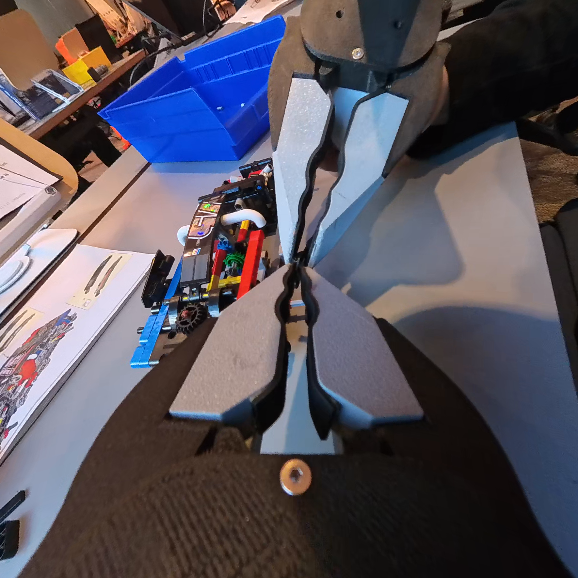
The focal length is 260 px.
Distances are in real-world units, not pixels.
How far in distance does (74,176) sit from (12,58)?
1.639m

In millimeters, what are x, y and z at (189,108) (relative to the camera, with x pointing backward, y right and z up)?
(-356, -130, 236)

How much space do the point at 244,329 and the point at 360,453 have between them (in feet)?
0.169

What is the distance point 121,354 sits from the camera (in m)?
0.255

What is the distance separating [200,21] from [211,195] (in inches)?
30.06

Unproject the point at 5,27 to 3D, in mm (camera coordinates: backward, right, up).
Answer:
(-1314, -1326, 1225)

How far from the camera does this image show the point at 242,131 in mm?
377

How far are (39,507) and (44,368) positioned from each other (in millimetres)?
134

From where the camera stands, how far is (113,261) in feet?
1.187

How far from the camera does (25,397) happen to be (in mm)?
260

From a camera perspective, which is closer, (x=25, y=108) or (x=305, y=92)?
(x=305, y=92)

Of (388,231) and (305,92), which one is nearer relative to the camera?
(305,92)

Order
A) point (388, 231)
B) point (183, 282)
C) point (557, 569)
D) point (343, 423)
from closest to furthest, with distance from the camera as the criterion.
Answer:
point (557, 569)
point (343, 423)
point (183, 282)
point (388, 231)

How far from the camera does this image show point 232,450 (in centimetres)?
5.7

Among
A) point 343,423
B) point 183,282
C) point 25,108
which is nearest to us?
point 343,423

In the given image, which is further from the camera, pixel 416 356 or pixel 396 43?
pixel 396 43

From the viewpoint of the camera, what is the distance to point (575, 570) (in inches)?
3.65

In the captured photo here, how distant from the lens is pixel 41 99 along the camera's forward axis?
150.8 centimetres

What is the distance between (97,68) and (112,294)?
2237 millimetres

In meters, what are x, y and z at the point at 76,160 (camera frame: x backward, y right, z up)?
(-1.840, -1.419, 0.857)

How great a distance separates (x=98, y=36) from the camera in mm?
3339

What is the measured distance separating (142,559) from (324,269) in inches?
7.80

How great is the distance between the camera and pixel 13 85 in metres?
1.365
